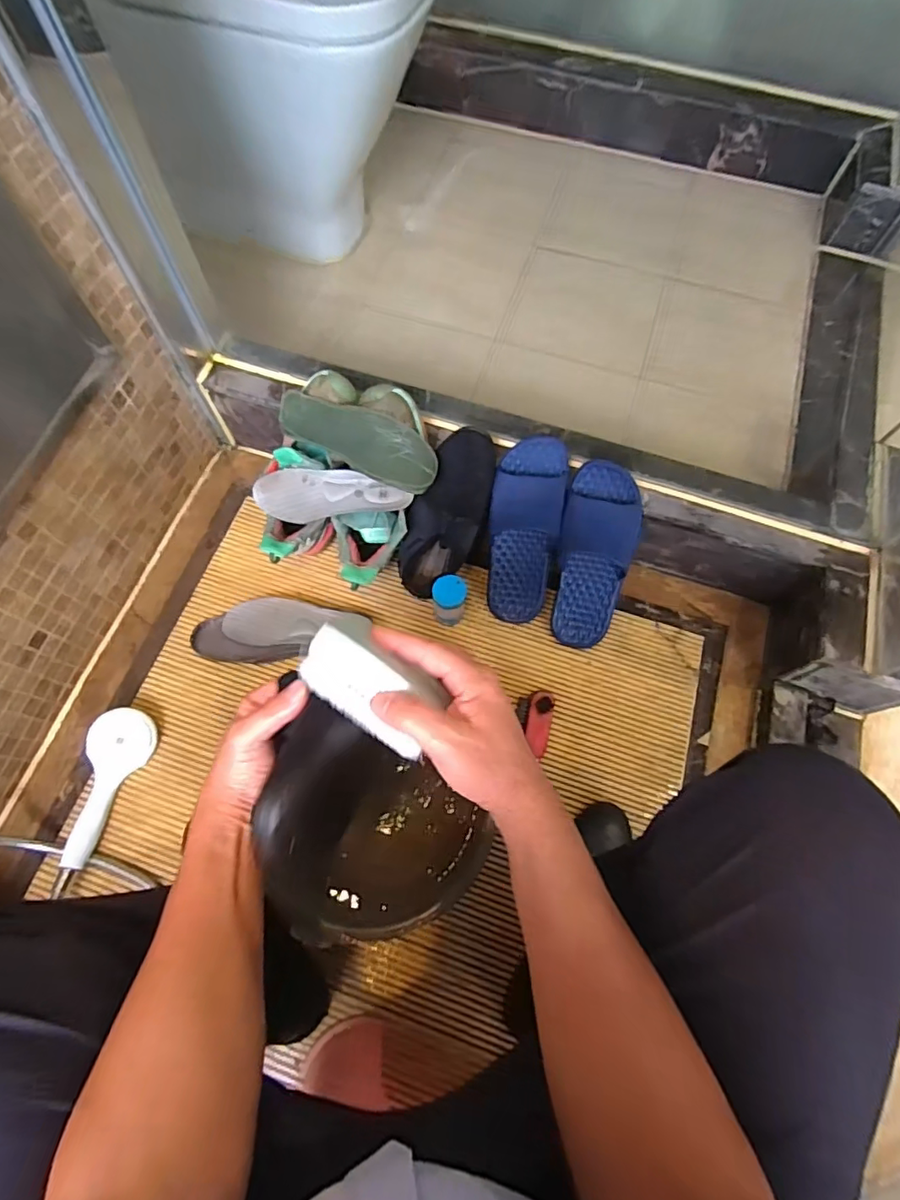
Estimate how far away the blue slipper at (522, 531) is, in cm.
81.8
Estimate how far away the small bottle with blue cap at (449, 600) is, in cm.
83.8
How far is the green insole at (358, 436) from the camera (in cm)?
78.5
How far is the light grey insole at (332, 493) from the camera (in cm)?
79.0
